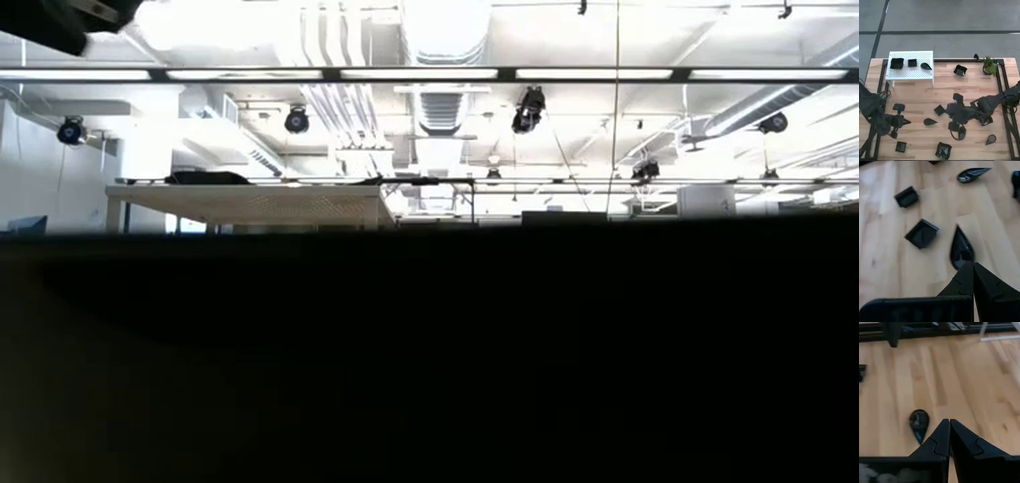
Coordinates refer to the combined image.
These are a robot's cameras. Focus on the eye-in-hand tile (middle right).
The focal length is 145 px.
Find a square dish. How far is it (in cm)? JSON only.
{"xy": [922, 233], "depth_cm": 33.2}
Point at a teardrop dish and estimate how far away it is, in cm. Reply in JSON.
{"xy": [961, 248], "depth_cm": 28.5}
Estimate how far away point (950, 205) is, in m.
0.37
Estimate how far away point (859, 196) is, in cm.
48.6
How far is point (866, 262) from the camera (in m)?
0.34
